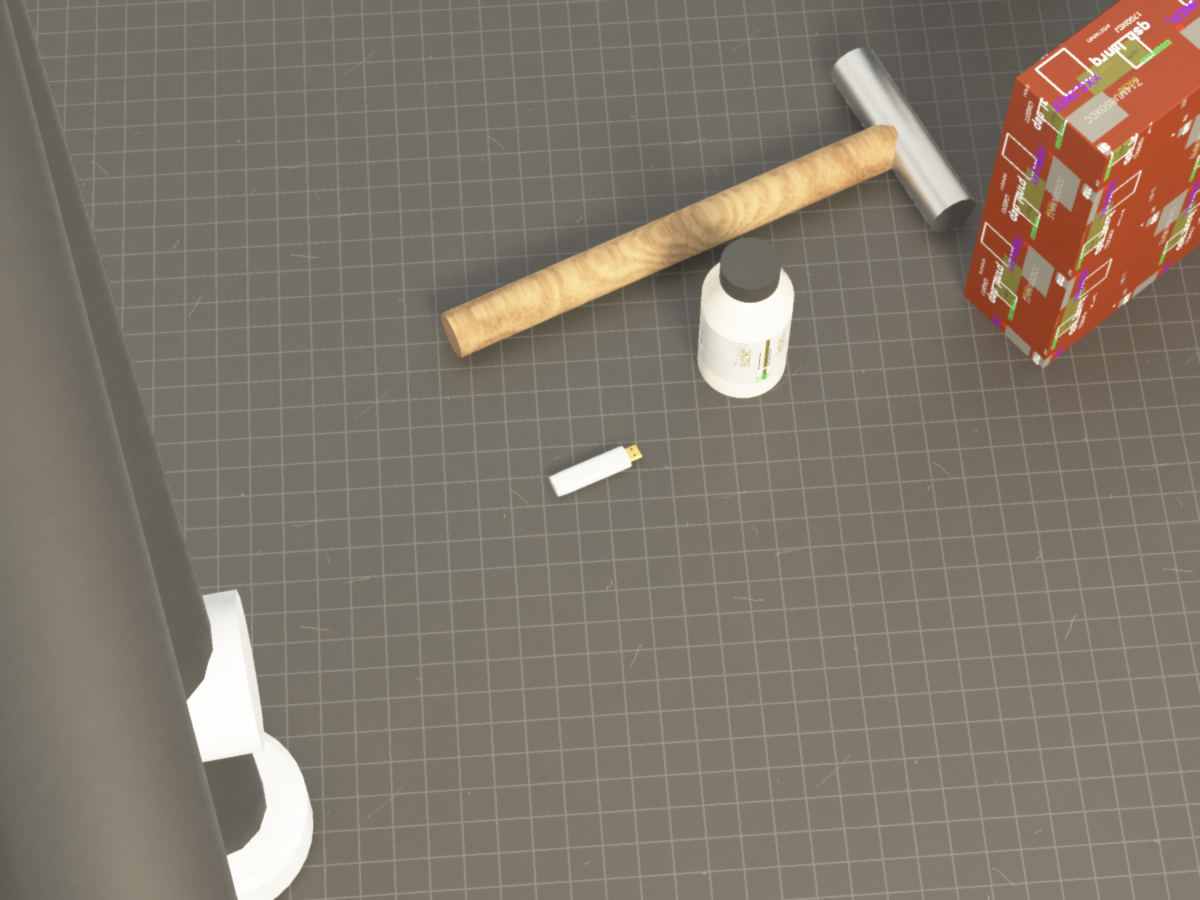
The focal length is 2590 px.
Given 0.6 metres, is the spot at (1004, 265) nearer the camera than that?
No.
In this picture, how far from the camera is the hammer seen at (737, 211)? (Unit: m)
1.37 metres.
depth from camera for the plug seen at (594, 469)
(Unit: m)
1.32 metres.
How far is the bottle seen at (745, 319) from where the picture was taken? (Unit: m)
1.28 metres.
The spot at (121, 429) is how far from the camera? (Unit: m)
0.89 metres.
